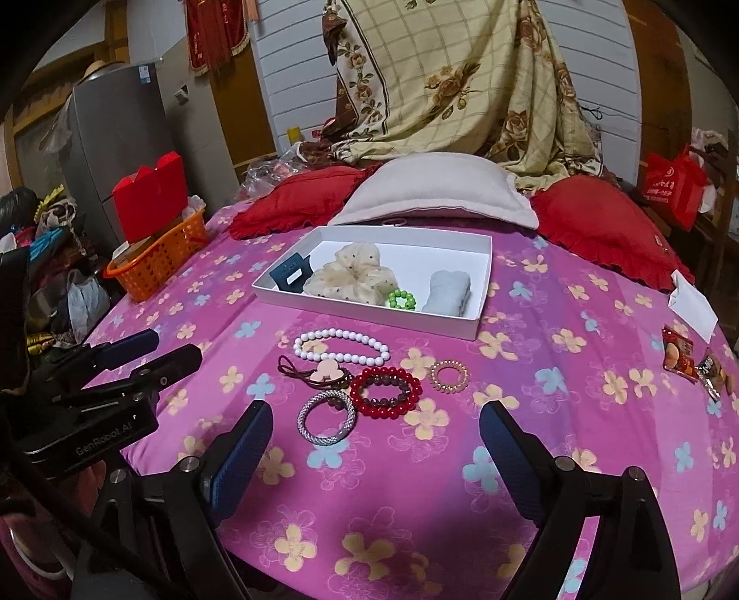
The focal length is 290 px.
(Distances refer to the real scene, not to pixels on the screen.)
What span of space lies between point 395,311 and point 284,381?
0.15 metres

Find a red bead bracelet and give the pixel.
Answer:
(386, 393)

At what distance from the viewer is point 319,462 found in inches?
9.33

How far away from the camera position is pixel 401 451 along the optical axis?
9.26 inches

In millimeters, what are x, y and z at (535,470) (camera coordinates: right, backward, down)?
(49, -68, 43)

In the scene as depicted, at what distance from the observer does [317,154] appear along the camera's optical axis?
96.9 centimetres

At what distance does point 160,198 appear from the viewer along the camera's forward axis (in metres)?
0.49

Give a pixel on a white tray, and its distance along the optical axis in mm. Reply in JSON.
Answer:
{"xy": [370, 314], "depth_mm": 348}

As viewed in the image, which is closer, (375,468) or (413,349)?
(375,468)

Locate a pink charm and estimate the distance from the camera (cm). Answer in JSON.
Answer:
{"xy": [319, 372], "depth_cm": 30.7}

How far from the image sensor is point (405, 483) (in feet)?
0.70

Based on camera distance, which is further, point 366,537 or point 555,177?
point 555,177

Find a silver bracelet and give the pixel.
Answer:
[327,418]

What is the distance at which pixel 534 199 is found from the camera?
0.55 meters

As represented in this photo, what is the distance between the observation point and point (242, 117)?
3.603 feet

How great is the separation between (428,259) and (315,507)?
15.27 inches

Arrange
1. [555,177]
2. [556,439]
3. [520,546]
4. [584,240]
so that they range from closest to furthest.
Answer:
[520,546] → [556,439] → [584,240] → [555,177]

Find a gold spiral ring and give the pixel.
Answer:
(449, 376)

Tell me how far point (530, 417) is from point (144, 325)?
2.256 feet

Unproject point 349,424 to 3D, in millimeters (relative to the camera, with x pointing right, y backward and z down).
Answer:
(-21, -253, 90)

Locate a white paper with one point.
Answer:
[693, 305]

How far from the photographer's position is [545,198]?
508 mm

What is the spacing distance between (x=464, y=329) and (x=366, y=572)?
0.26 meters
